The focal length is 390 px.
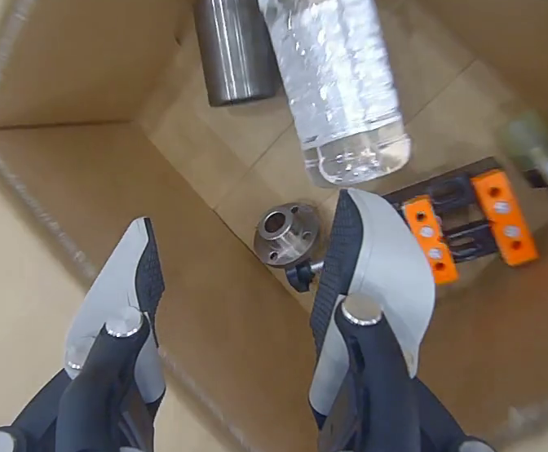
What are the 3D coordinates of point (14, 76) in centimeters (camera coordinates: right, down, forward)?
(-14.8, -8.3, 21.1)

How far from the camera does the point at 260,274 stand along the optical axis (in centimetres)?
34.5

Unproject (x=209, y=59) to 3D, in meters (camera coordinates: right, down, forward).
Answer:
(-0.043, -0.110, 0.264)

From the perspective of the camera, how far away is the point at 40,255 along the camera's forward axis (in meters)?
0.215

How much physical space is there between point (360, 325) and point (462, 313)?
21.1 centimetres

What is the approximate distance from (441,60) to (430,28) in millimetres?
23

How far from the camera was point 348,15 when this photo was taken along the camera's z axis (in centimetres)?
22.9

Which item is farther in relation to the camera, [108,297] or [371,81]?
[371,81]

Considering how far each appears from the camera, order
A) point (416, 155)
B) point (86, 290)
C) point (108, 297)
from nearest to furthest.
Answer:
point (108, 297) → point (86, 290) → point (416, 155)

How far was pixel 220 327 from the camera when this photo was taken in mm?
269

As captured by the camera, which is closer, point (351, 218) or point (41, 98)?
point (351, 218)

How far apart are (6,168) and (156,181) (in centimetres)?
11.7

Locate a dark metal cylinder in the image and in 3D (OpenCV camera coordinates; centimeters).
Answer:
[233,46], at (-2.5, -11.6, 25.5)

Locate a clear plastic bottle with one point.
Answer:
(332, 63)

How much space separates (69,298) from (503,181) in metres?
0.263

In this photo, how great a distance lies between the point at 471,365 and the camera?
0.225m

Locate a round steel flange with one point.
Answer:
(280,233)

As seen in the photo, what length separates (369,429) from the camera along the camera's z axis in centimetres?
8.2

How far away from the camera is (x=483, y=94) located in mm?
270

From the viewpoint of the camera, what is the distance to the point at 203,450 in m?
0.215
